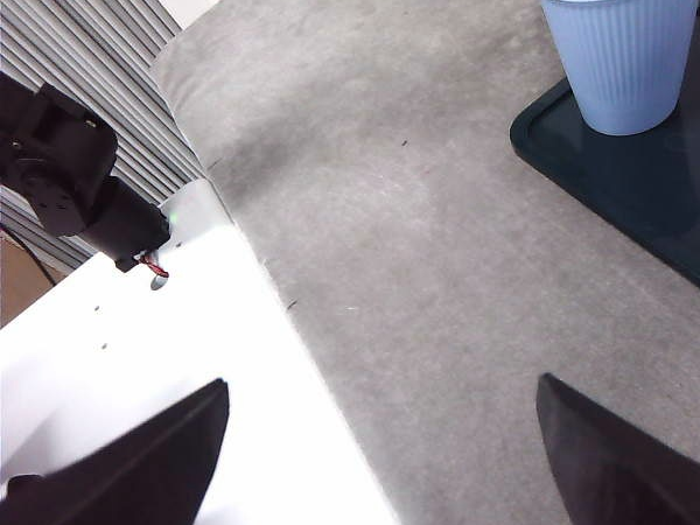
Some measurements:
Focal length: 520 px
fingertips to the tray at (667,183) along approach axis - 0.195 m.
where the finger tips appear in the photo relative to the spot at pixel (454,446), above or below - Above.
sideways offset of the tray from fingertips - Right: 0.163 m.
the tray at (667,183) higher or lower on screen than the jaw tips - Higher.
